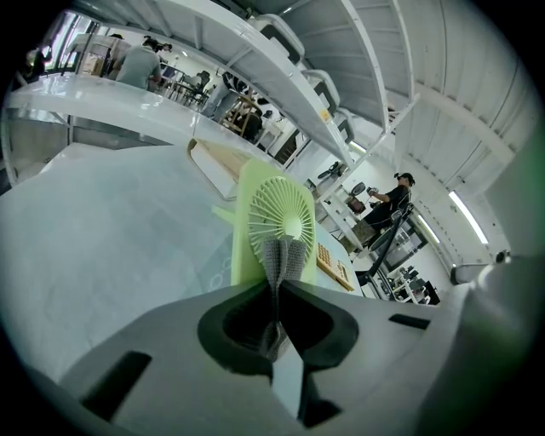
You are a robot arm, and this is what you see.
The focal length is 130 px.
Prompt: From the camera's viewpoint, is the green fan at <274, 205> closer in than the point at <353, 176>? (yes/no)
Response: yes

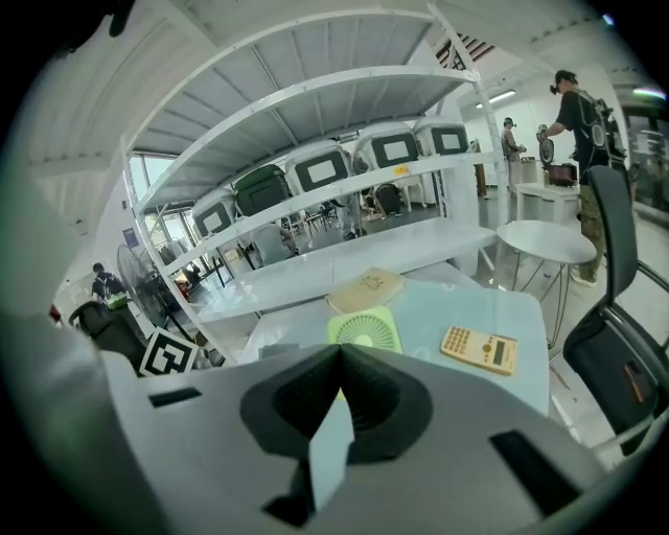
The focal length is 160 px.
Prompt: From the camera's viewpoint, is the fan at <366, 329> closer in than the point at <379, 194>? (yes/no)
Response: yes

